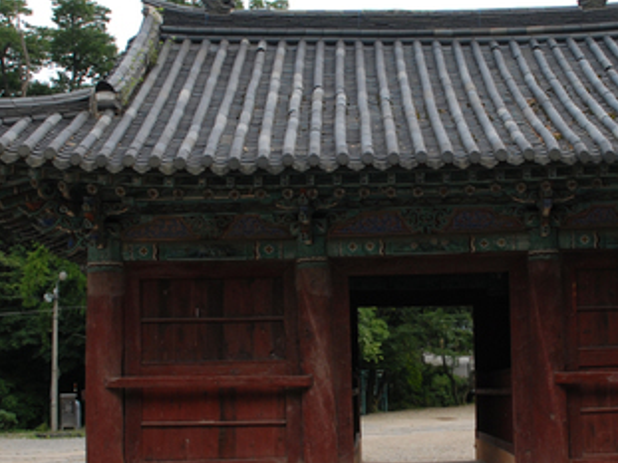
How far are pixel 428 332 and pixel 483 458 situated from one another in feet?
83.5

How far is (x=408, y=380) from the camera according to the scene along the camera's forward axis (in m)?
37.2

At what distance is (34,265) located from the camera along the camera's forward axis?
33.3 m

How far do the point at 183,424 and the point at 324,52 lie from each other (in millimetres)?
5040

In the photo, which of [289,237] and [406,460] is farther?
[406,460]

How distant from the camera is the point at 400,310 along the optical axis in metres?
38.2

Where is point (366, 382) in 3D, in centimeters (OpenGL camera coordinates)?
(245, -634, -3599)

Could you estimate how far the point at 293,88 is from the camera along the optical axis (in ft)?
32.5

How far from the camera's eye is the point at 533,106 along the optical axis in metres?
9.17

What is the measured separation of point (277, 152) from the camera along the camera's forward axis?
7.94 meters

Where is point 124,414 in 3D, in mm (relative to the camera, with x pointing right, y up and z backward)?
(-1821, -1826, -8810)

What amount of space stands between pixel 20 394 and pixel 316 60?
27834mm

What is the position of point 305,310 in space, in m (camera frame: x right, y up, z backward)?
(-0.03, -0.79, -8.61)

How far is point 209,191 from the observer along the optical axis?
854 cm

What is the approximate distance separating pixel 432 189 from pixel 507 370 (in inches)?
126

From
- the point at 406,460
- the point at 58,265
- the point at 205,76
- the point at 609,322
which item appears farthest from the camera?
the point at 58,265

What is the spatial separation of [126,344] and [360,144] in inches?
123

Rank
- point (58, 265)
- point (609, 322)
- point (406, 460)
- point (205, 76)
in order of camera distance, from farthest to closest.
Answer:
1. point (58, 265)
2. point (406, 460)
3. point (205, 76)
4. point (609, 322)

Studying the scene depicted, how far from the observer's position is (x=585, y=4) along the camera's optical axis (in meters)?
11.4

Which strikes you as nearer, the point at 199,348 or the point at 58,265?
the point at 199,348

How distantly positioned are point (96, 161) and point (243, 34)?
14.3 feet

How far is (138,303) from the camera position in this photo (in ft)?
29.5
